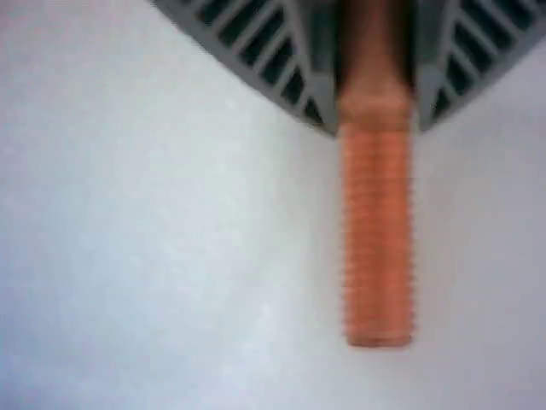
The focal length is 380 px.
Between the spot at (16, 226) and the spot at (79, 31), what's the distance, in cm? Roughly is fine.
7 cm
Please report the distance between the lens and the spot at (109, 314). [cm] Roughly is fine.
15 cm
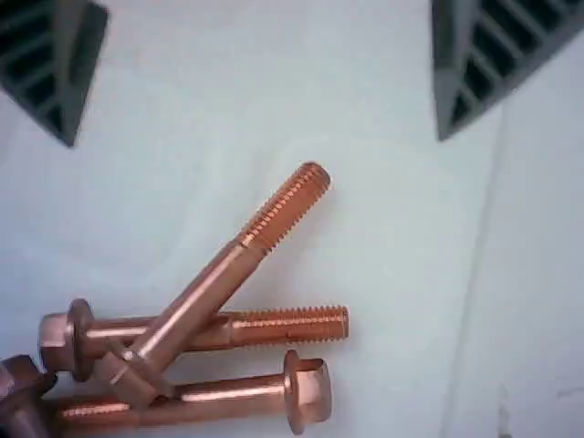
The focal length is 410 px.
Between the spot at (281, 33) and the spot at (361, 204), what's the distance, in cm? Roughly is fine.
11 cm
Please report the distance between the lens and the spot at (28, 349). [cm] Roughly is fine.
26 cm
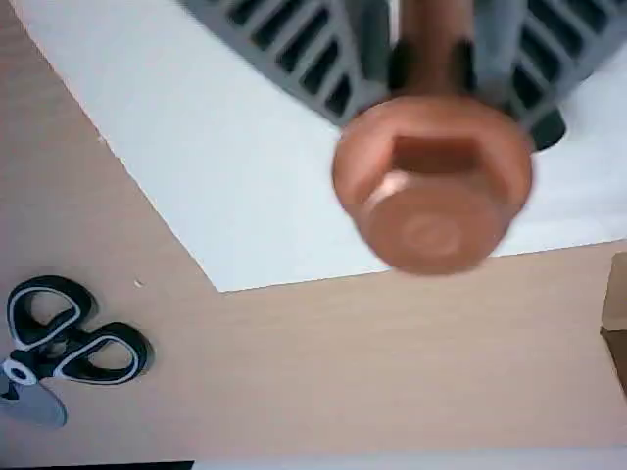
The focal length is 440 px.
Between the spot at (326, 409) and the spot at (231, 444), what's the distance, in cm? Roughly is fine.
7 cm
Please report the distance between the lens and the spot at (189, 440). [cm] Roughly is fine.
31 cm
